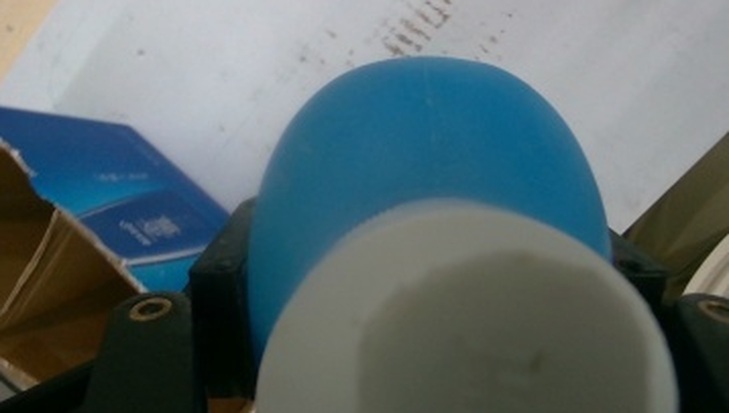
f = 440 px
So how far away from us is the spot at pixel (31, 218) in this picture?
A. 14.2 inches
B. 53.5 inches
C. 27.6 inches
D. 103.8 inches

A

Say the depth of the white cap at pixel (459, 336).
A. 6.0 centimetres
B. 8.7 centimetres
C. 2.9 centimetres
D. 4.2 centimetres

A

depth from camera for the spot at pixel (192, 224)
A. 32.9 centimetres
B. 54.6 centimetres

A

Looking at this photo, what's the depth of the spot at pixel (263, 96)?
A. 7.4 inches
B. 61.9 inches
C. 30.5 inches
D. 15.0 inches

D

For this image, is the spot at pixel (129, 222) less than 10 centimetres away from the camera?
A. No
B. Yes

A

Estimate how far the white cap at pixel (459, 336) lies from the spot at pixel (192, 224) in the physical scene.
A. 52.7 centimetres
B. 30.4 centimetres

B

